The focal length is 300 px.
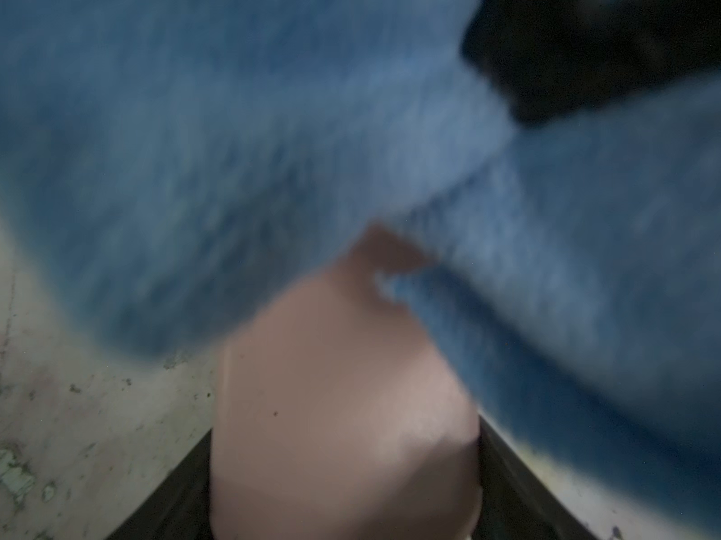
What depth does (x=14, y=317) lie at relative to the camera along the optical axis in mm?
101

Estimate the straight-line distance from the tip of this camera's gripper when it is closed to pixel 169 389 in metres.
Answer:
0.07

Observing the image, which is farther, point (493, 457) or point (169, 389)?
point (169, 389)

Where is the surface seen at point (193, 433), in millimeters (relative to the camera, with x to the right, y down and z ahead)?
(-58, 53, 104)

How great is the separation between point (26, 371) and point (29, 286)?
2.8 centimetres

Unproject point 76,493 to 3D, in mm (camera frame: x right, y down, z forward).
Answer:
(-92, 68, 96)

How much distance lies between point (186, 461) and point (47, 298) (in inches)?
3.12

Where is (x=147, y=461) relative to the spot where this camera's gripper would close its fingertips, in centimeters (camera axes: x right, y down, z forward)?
(-6.8, 1.2, 0.4)

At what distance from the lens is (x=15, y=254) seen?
0.10 m

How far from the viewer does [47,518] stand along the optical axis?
94 mm

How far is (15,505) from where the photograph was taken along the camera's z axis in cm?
9.3

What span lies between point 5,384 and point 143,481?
0.185ft

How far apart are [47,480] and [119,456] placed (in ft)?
0.07

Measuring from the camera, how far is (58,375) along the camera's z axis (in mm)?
100

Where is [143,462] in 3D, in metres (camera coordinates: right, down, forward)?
(-0.073, 0.061, 0.100)

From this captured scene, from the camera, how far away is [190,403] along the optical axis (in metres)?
0.10

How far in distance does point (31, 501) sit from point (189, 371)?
0.190ft

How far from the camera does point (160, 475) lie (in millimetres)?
100

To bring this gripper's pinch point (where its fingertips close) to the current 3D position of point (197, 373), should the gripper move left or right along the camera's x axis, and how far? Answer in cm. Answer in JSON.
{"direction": "left", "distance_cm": 5.5}

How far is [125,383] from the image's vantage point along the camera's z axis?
0.10 m

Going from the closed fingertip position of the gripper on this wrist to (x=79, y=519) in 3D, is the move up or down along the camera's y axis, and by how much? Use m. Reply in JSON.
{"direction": "down", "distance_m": 0.027}

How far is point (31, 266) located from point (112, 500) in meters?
0.08

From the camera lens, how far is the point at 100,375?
4.02 inches

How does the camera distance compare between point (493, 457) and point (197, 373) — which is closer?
point (493, 457)
